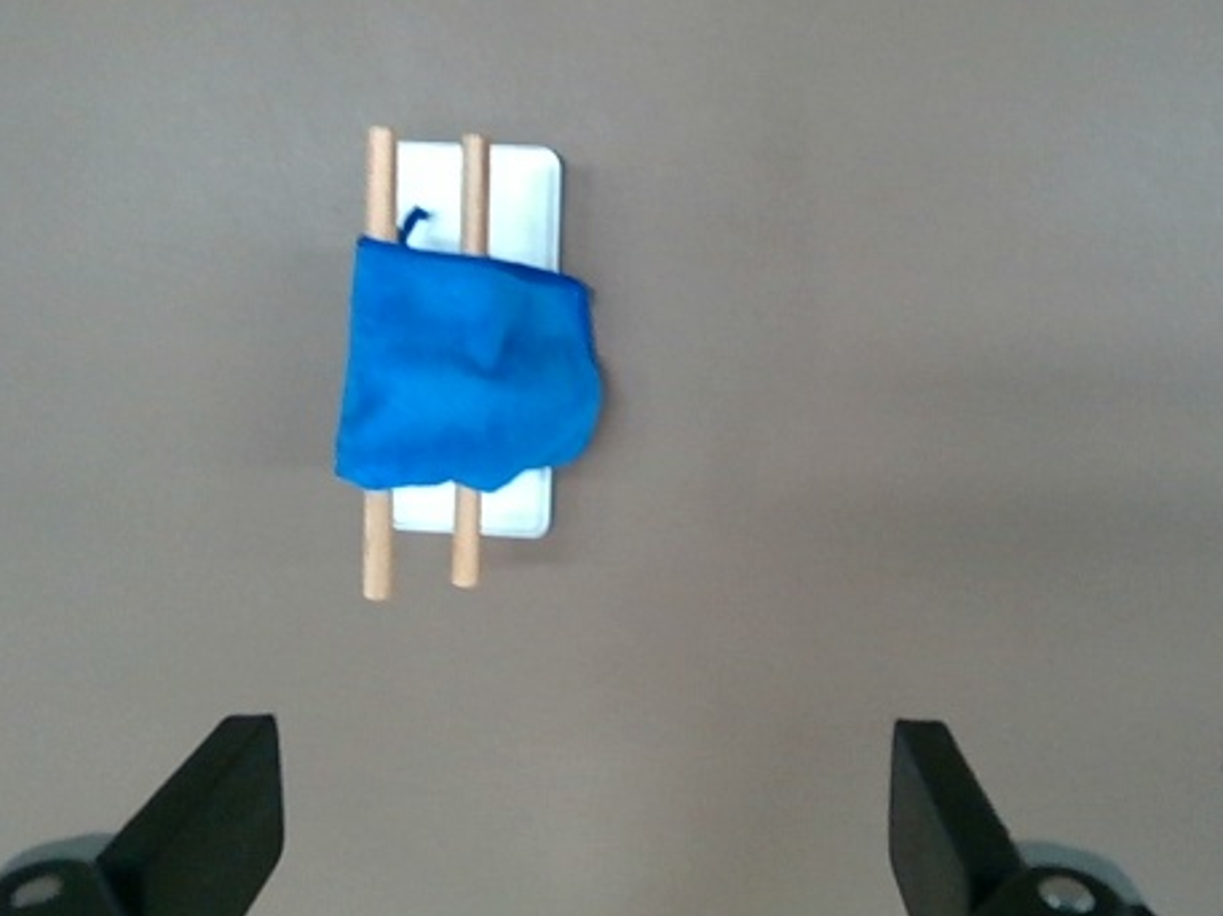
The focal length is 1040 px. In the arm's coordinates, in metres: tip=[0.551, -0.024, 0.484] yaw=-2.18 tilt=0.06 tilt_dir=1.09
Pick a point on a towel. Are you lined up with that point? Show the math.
Towel: pixel (466, 373)
Spot straight below the gripper: (678, 416)
Offset right in the image: about -0.105 m
Offset up in the image: about 0.039 m
Image right, in the arm's axes = (cos(yaw), sin(yaw)) = (cos(-2.18), sin(-2.18)) = (-0.572, -0.820)
Image up, in the arm's axes = (-sin(yaw), cos(yaw)) = (0.820, -0.572)
Move = offset right * image right + offset up * image up = -0.105 * (-0.572, -0.820) + 0.039 * (0.820, -0.572) = (0.092, 0.064) m
Goal = tip + move = (0.551, -0.024) + (0.092, 0.064) = (0.643, 0.040) m
Distance to move = sqrt(0.092^2 + 0.064^2) = 0.112 m
Lined up (within 0.02 m)? 0.112 >= 0.02, so no
